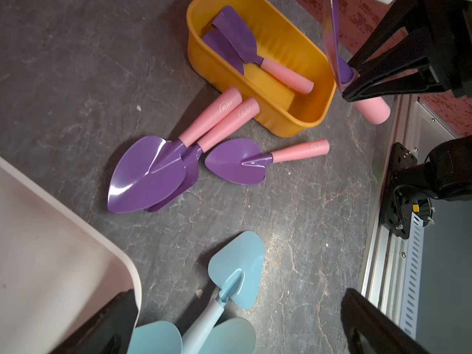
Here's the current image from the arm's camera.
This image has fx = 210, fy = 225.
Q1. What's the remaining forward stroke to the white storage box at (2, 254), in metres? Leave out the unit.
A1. 0.089

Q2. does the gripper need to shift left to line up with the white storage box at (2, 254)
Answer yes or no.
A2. yes

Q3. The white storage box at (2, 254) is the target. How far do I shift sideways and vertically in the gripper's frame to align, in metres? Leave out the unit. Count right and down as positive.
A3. (-0.225, 0.063)

